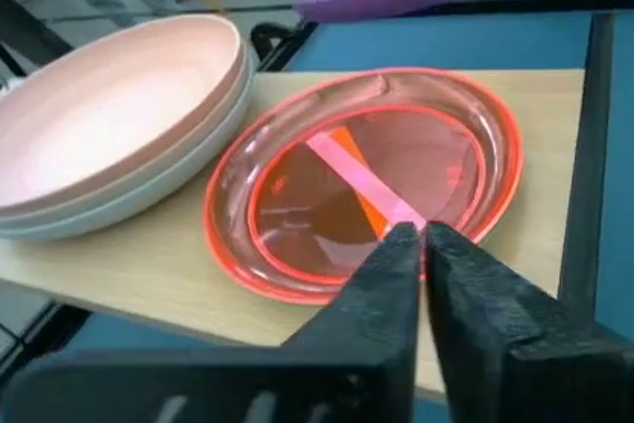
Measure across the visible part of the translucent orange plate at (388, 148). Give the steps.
Physical size ≈ 15.1 cm
Edges: (209, 240), (512, 118)
Apparent size = sqrt((512 - 209)^2 + (240 - 118)^2) = 327 px
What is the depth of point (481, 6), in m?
0.646
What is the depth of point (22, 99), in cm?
33.0
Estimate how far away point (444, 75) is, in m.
0.271
